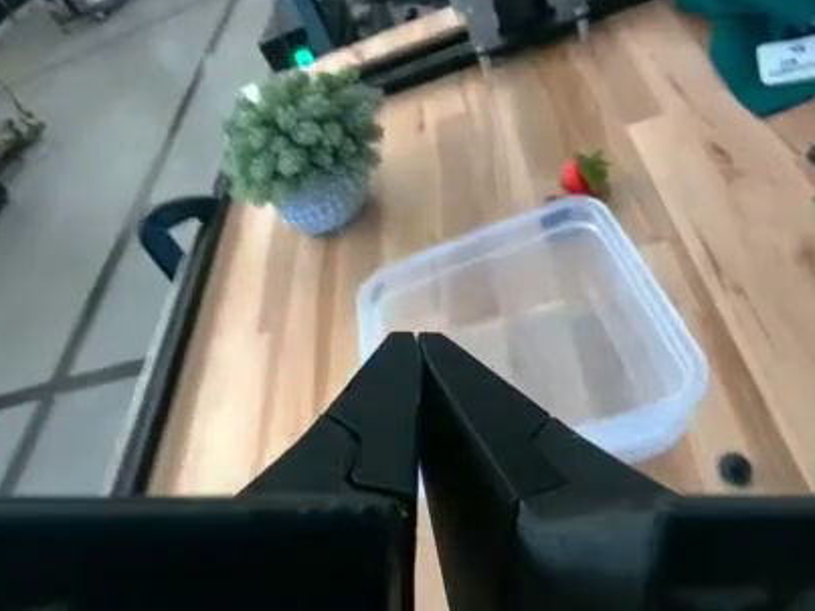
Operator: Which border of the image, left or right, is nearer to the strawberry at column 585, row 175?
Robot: Right.
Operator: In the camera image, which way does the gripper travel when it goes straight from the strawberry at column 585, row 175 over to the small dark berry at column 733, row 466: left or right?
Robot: Right.
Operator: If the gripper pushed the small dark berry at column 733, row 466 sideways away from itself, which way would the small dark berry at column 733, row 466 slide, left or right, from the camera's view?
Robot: Right.
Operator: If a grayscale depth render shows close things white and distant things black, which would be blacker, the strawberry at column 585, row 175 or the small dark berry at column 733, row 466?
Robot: The strawberry.
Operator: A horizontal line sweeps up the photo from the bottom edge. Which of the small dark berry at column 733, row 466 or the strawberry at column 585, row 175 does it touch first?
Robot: The small dark berry.
